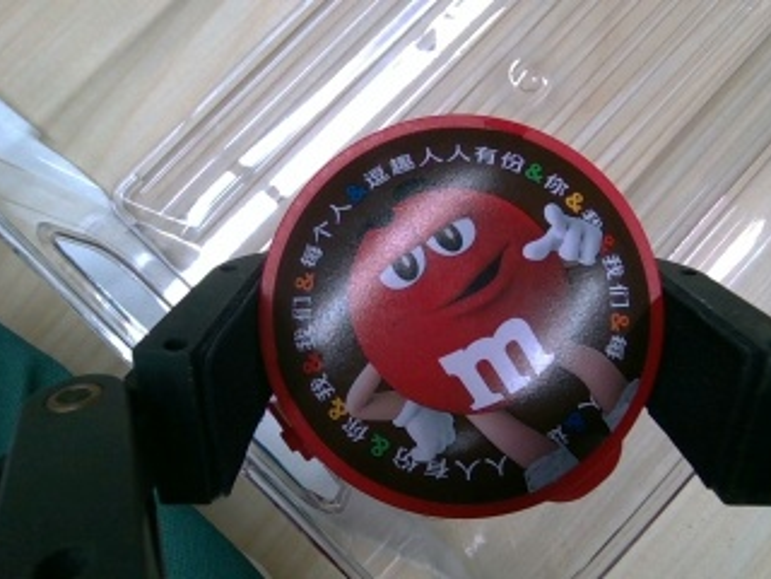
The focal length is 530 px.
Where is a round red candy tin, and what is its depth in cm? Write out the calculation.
Location: (461, 288)
Opposite edges: (261, 316), (661, 316)
Span in the image = 661 − 261 = 400 px
True span ≈ 5.6 cm
Depth = focal length × true span ÷ span in the image = 530 × 5.6 ÷ 400 = 7.4 cm
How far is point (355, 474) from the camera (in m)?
0.070
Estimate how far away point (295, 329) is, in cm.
7.2
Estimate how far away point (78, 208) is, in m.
0.173
